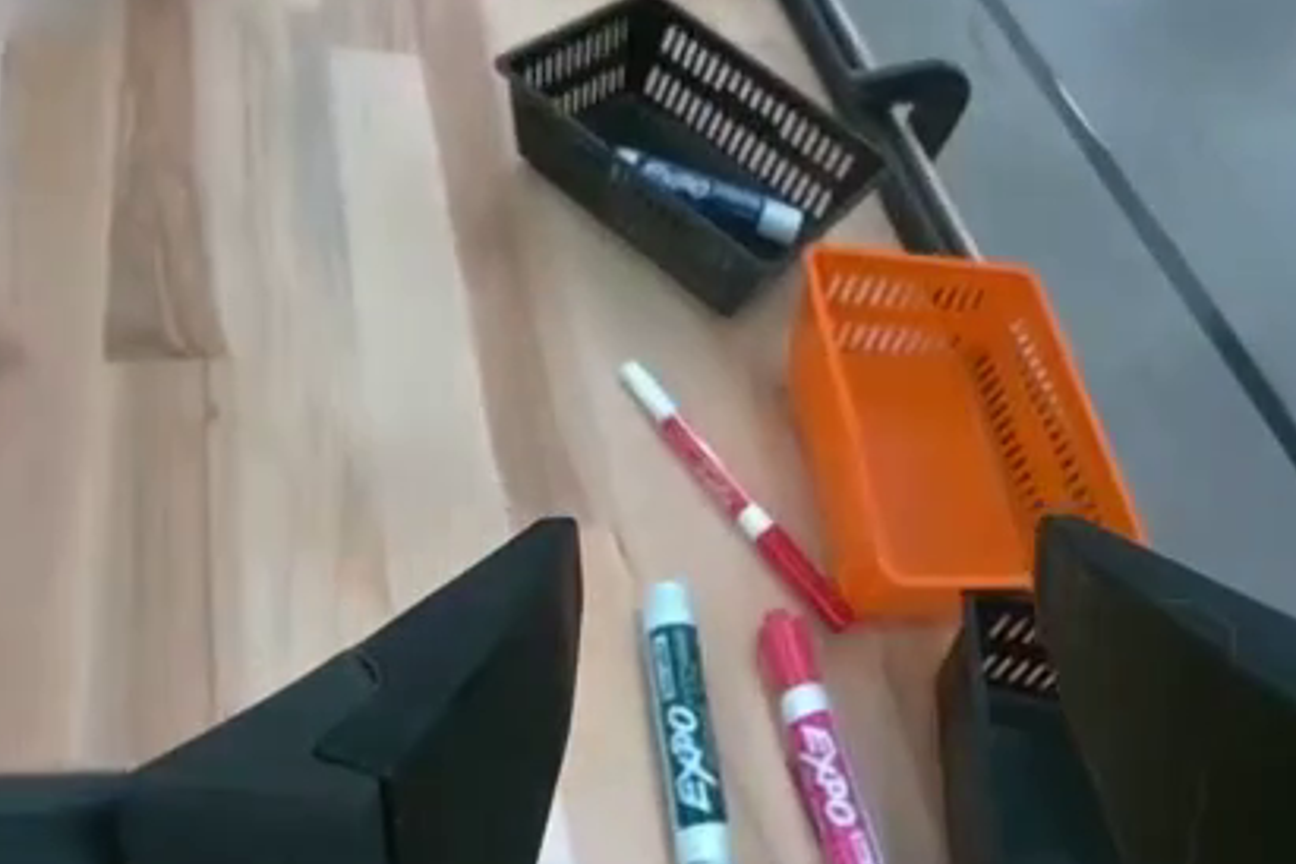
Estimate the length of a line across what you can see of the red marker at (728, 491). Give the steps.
Physical span ≈ 13.3 cm
Edges: (623, 370), (844, 625)
Span in pixels = √((844 - 623)² + (625 - 370)²) = 337 px
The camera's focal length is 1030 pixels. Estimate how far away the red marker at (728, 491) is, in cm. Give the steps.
Distance from the camera = focal length · physical span / span in pixels = 1030 · 13.3 / 337 = 40.6 cm
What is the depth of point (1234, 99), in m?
2.637
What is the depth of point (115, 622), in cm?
31.1
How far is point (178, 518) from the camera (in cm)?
33.6
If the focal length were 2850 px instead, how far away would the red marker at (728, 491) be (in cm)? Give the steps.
Distance from the camera = focal length · physical span / span in pixels = 2850 · 13.3 / 337 = 112.5 cm
